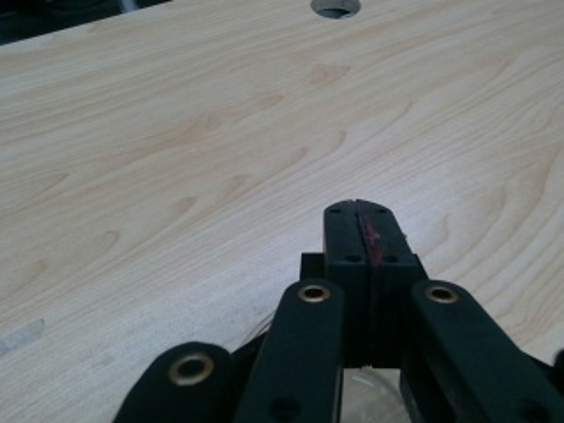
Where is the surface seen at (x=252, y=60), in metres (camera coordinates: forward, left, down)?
(0.330, 0.024, -0.129)

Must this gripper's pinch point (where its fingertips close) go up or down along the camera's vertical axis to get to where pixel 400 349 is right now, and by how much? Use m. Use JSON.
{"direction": "down", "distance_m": 0.022}

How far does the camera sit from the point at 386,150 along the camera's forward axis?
10.56 inches

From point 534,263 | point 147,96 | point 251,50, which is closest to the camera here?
point 534,263

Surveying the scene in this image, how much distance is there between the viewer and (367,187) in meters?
0.252

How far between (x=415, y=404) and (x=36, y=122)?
32.6cm

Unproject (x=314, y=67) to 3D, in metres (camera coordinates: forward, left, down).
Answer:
(0.322, -0.028, -0.121)

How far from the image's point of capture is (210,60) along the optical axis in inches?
13.09

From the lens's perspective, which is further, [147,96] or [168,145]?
[147,96]

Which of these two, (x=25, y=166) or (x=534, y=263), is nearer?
(x=534, y=263)

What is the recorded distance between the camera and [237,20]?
1.193 ft

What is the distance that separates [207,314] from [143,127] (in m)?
0.155

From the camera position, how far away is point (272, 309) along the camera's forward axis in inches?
8.33

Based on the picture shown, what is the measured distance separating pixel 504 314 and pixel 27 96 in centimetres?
37.3

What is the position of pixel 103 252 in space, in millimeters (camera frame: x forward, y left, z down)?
(237, 105, 25)

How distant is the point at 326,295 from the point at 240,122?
9.37 inches

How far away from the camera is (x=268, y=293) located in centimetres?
21.7

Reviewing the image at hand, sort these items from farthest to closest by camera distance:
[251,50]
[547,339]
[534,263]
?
[251,50]
[534,263]
[547,339]

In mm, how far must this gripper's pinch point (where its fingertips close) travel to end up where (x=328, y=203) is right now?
136

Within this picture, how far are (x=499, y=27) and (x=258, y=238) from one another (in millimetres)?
312

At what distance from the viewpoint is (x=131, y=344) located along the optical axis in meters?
0.207

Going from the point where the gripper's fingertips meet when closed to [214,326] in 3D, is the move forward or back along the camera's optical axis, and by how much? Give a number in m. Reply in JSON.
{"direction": "forward", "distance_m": 0.097}

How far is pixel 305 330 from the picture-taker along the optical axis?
0.061 meters

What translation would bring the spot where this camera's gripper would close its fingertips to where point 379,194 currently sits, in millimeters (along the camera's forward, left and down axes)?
(136, -44, -19)

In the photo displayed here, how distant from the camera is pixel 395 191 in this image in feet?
0.817

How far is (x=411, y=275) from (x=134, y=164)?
0.239m

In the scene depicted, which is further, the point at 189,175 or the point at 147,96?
the point at 147,96
